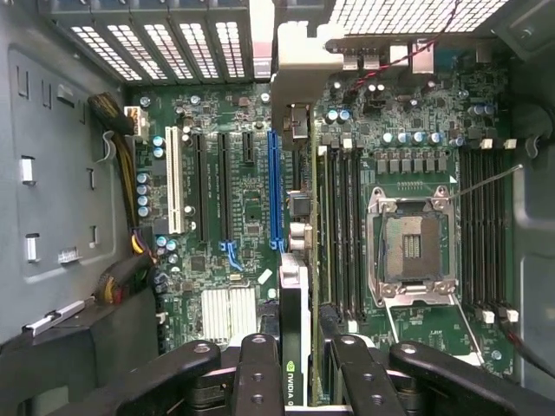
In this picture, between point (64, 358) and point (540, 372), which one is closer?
point (64, 358)

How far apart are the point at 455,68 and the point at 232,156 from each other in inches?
8.09

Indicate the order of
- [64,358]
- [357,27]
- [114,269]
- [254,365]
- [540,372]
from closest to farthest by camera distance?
1. [254,365]
2. [64,358]
3. [114,269]
4. [357,27]
5. [540,372]

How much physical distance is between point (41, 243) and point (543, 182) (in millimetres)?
348

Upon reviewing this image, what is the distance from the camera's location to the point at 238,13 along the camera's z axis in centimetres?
18.3

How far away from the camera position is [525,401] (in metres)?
0.07

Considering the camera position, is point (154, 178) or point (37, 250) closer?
point (37, 250)

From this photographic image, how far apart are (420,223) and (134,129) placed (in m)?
0.24

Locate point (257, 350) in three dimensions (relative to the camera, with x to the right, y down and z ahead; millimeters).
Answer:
(-6, 41, 101)

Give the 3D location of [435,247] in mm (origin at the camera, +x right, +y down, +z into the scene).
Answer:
(137, 30, 292)

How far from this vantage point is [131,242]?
0.28 metres

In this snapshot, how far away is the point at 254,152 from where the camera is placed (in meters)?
0.29

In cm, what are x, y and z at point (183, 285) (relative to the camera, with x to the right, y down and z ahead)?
(-7.8, 6.1, 28.5)

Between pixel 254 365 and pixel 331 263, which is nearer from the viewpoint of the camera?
pixel 254 365

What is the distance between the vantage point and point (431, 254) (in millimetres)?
292

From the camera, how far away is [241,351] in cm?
10.1

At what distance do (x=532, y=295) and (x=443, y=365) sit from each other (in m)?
0.25

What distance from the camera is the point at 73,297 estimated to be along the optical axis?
0.20 meters

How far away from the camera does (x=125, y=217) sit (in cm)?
27.6

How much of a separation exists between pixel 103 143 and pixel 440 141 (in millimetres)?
269

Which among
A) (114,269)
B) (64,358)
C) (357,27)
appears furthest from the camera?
(357,27)

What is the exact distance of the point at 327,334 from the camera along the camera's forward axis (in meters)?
0.12

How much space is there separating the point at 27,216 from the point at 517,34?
12.51 inches
